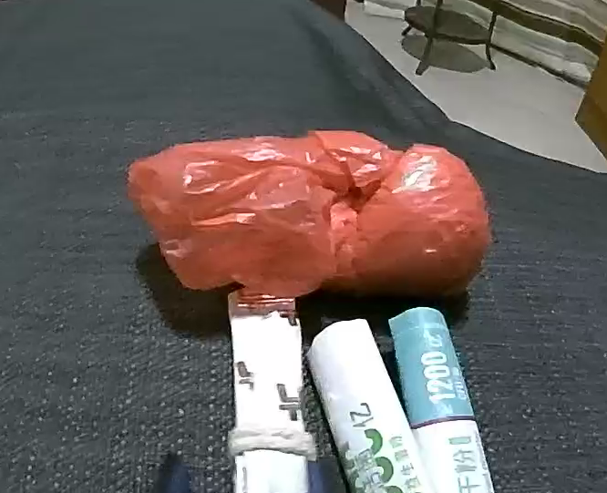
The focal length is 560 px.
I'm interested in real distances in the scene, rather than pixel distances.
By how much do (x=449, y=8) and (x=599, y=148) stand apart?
741 millimetres

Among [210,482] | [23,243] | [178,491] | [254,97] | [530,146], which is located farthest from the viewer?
[530,146]

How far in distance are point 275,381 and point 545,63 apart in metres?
2.101

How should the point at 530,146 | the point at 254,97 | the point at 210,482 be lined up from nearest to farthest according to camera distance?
the point at 210,482 < the point at 254,97 < the point at 530,146

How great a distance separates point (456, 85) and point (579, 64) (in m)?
0.587

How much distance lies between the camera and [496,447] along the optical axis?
138 millimetres

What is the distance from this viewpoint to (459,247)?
149 millimetres

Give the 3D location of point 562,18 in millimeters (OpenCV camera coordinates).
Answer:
(930, -843, 1756)

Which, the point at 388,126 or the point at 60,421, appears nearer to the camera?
the point at 60,421

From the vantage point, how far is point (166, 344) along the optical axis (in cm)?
14.8

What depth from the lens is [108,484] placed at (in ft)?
0.384

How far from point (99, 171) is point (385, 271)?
0.379 ft

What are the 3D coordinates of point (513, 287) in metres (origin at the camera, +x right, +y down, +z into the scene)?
(0.072, 0.012, 0.183)

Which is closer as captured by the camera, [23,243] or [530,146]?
[23,243]

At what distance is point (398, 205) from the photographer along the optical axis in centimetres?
14.9

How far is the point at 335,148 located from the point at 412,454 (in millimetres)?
85

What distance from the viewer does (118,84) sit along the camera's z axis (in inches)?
11.38

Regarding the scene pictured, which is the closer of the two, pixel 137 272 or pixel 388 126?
pixel 137 272

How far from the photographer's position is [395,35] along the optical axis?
190.7cm

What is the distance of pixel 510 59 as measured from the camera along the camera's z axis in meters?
1.928

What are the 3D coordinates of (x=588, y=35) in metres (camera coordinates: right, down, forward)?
(1.026, -0.794, 1.750)

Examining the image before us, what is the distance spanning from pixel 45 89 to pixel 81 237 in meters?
0.149

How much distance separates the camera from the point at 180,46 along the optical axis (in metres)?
0.330
